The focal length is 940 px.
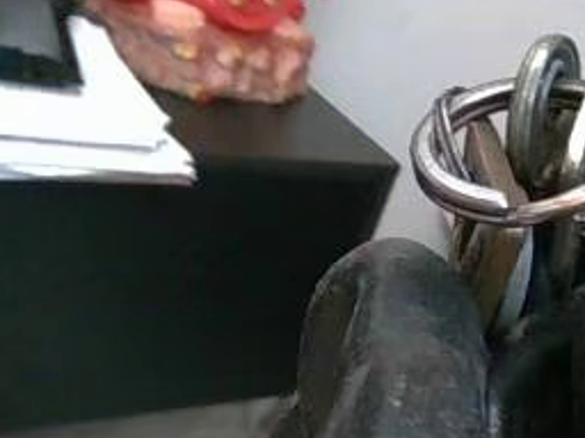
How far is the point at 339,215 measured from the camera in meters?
0.956

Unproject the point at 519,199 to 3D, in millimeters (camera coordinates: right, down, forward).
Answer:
(24, -2, 98)

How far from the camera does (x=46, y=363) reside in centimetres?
87.7

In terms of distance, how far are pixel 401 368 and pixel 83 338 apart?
841 millimetres

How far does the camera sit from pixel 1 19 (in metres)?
0.873

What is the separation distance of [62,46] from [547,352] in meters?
0.831

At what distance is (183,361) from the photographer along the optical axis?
3.105 ft

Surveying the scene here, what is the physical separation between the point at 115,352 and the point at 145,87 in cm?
26.3

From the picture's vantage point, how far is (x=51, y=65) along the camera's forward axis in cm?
84.3

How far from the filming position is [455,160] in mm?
104

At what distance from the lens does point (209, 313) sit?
3.064 ft

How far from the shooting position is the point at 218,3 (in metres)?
0.960

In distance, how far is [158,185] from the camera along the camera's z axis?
2.764ft

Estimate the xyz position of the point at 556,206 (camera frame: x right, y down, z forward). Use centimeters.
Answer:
(2.7, -0.1, 9.4)

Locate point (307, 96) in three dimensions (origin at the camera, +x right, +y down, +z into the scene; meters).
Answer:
(0.019, -0.135, 1.056)

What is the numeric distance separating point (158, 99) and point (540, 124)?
86.6 cm
